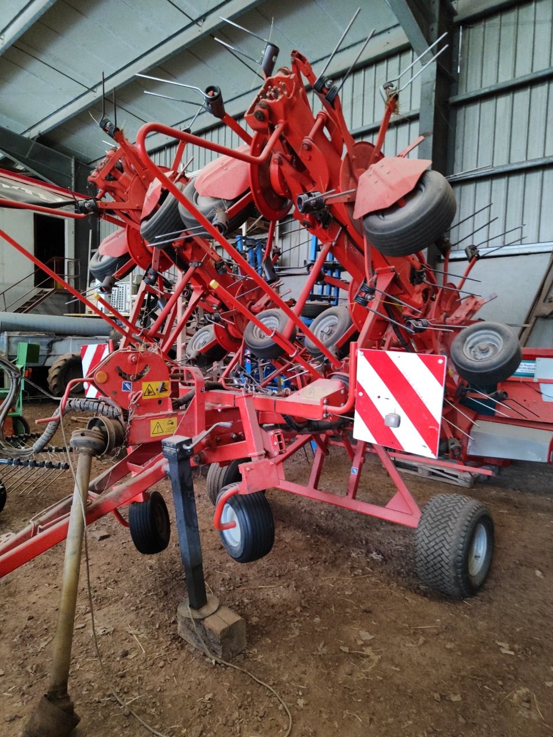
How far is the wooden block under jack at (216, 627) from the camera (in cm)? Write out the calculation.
Endpoints: (180, 603), (242, 651)
True size ≈ 33.1 cm
Size in pixels = √((242 − 180)² + (651 − 603)²) = 78 px
Focal length ≈ 430 px
Distance = focal length × true size / size in pixels = 430 × 33.1 / 78 = 182.5 cm
